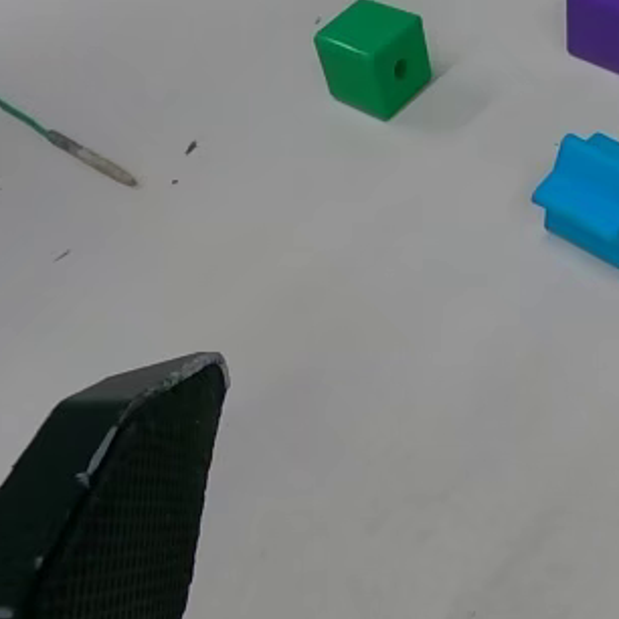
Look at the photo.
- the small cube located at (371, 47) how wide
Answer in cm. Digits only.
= 4.3
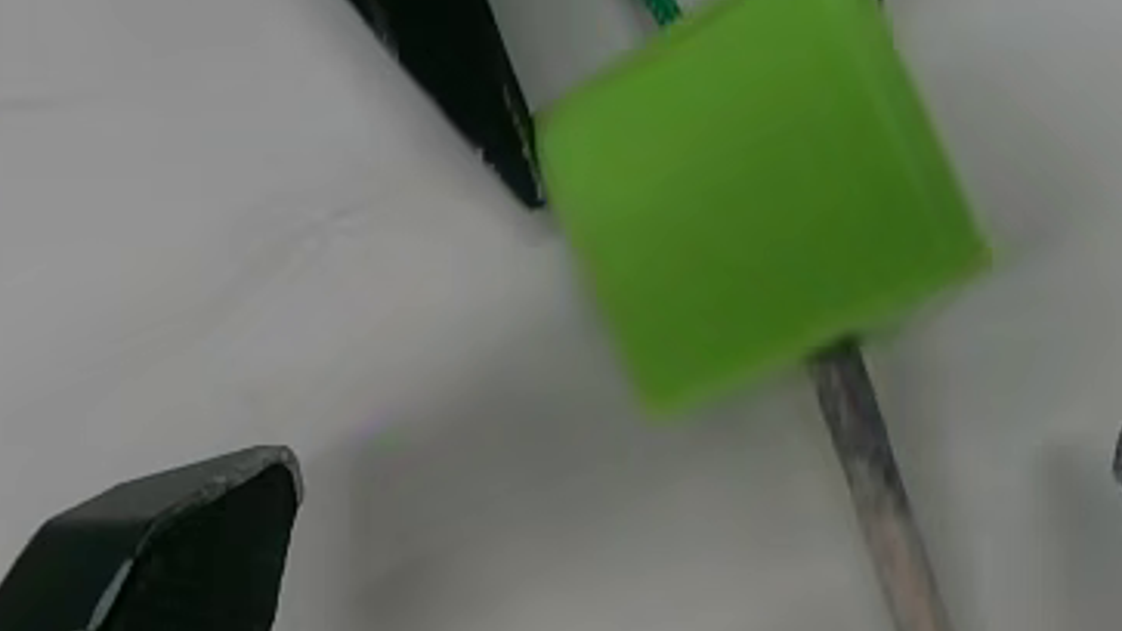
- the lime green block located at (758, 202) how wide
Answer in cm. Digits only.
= 3.3
